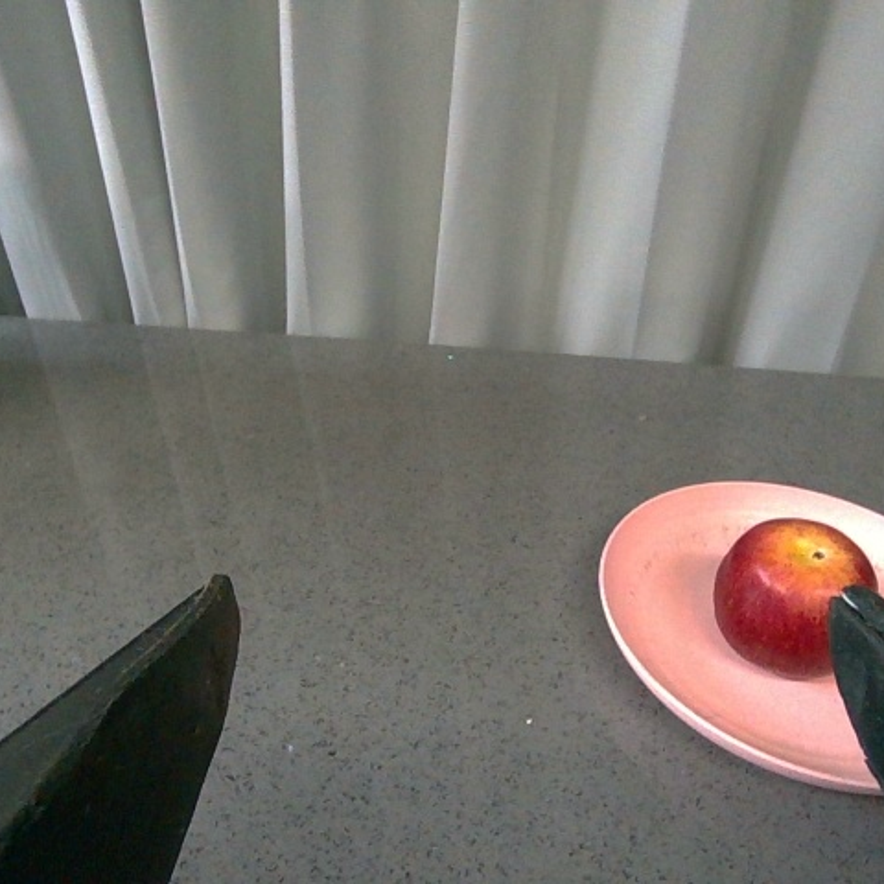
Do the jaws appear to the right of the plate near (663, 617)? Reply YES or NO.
NO
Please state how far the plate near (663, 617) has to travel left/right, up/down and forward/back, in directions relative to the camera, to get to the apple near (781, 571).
Right: 0.042 m, then up: 0.036 m, then back: 0.061 m
